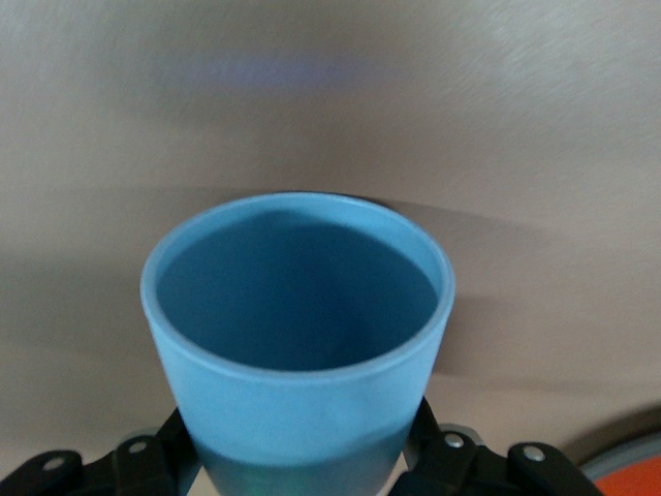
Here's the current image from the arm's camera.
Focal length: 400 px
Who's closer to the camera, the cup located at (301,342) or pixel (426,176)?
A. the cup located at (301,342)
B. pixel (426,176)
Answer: B
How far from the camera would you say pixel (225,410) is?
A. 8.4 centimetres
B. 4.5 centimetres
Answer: A
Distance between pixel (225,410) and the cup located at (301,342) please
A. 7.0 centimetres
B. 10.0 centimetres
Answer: A
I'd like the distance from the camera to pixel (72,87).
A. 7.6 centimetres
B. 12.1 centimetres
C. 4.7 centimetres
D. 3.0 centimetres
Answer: B
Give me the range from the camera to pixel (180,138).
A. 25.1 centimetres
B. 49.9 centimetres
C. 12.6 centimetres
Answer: C
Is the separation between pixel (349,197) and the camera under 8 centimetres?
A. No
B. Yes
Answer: A
